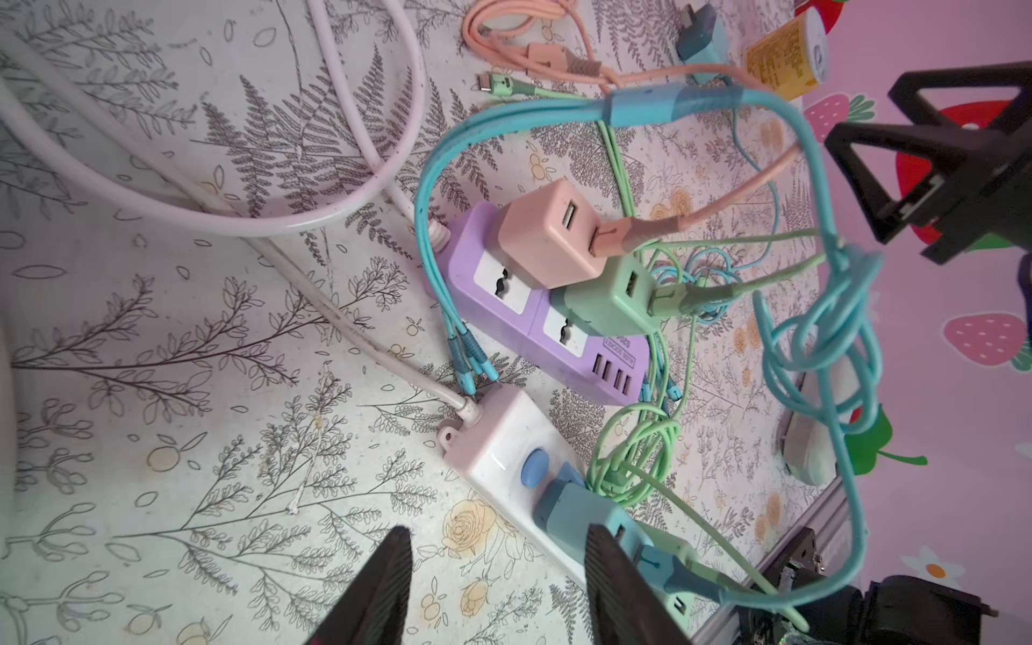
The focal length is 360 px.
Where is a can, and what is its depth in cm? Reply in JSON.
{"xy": [786, 59], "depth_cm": 39.9}
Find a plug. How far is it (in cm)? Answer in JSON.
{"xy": [542, 236], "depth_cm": 14.8}
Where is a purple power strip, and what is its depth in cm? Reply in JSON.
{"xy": [603, 374], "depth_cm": 23.5}
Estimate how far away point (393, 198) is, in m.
0.18
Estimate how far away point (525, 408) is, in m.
0.20
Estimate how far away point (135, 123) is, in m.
0.14
